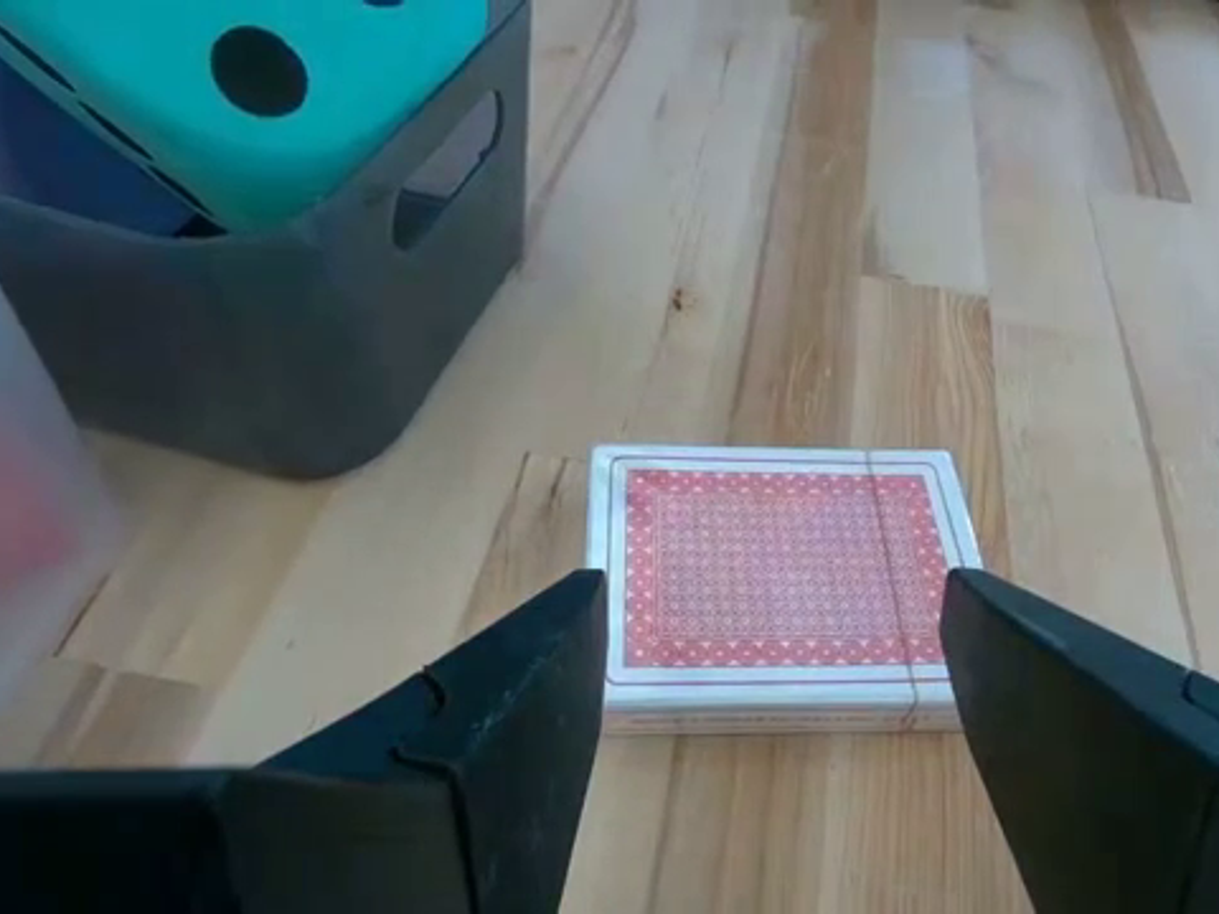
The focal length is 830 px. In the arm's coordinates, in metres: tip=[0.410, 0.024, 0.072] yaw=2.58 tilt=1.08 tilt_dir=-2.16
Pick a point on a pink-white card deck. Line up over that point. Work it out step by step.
Pink-white card deck: pixel (778, 585)
Spot straight below the gripper: (740, 814)
Offset right in the image ~ 0.008 m
Offset up in the image ~ 0.043 m
Image right, in the arm's axes = (cos(yaw), sin(yaw)) = (cos(2.58), sin(2.58)) = (-0.846, 0.533)
Image up, in the arm's axes = (-sin(yaw), cos(yaw)) = (-0.533, -0.846)
Move = offset right * image right + offset up * image up = 0.008 * (-0.846, 0.533) + 0.043 * (-0.533, -0.846) = (-0.030, -0.032) m
Goal = tip + move = (0.410, 0.024) + (-0.030, -0.032) = (0.380, -0.008) m
Distance to move = sqrt((-0.030)**2 + (-0.032)**2) = 0.044 m
Lined up to begin with (within 0.02 m)? 0.044 >= 0.02, so no
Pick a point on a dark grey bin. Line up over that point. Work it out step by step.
Dark grey bin: pixel (280, 359)
Spot straight below the gripper: (740, 814)
Offset right in the image ~ -0.100 m
Offset up in the image ~ 0.072 m
Image right, in the arm's axes = (cos(yaw), sin(yaw)) = (cos(2.58), sin(2.58)) = (-0.846, 0.533)
Image up, in the arm's axes = (-sin(yaw), cos(yaw)) = (-0.533, -0.846)
Move = offset right * image right + offset up * image up = -0.100 * (-0.846, 0.533) + 0.072 * (-0.533, -0.846) = (0.046, -0.114) m
Goal = tip + move = (0.410, 0.024) + (0.046, -0.114) = (0.456, -0.090) m
Distance to move = sqrt(0.046**2 + (-0.114)**2) = 0.123 m
Lined up to begin with (within 0.02 m)? 0.123 >= 0.02, so no
